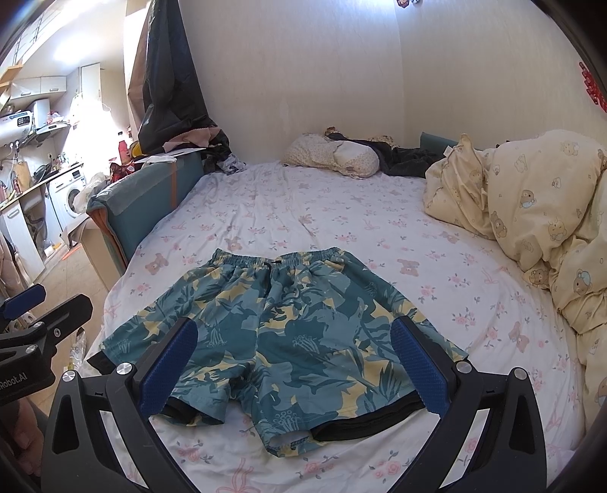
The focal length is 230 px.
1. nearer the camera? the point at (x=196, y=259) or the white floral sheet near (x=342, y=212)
The point at (x=196, y=259)
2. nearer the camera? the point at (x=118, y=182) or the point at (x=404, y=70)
The point at (x=118, y=182)
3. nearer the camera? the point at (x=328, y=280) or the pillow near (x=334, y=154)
The point at (x=328, y=280)
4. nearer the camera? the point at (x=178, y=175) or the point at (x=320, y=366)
The point at (x=320, y=366)
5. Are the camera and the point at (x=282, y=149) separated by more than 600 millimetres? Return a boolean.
True
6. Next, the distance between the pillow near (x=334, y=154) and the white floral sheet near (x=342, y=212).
Around 591 millimetres
